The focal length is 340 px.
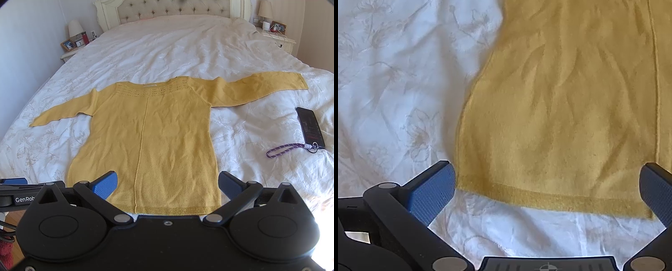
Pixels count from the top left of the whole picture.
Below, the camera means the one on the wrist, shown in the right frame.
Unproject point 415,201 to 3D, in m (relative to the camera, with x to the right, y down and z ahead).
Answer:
(-0.030, 0.022, 0.107)

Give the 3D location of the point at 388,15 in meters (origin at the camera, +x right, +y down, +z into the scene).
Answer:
(-0.174, -0.166, 0.441)

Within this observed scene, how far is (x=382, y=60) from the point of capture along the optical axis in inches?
16.00

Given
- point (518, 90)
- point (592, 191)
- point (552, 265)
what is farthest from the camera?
point (518, 90)

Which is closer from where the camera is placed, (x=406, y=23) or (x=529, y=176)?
(x=529, y=176)

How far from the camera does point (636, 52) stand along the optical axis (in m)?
0.353

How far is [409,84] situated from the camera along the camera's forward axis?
38.7 cm

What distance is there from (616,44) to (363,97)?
0.310 meters

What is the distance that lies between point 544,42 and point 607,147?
14.8 cm

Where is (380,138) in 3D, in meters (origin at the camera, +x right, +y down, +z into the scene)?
(-0.142, 0.006, 0.363)

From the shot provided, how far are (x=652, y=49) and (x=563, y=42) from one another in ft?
0.348

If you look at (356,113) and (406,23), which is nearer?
(356,113)

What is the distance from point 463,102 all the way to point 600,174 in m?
0.166

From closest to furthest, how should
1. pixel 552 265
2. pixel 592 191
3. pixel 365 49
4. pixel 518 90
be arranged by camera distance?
pixel 552 265, pixel 592 191, pixel 518 90, pixel 365 49

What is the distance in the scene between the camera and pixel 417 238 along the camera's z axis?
0.076 m

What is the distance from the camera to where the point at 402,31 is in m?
0.426

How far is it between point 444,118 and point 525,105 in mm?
92

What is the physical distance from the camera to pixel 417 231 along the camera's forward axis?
7.9 centimetres

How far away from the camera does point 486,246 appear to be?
1.072 ft

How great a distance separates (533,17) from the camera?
0.401 meters

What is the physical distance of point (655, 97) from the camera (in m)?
0.330

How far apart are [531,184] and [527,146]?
39 mm

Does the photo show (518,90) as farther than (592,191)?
Yes
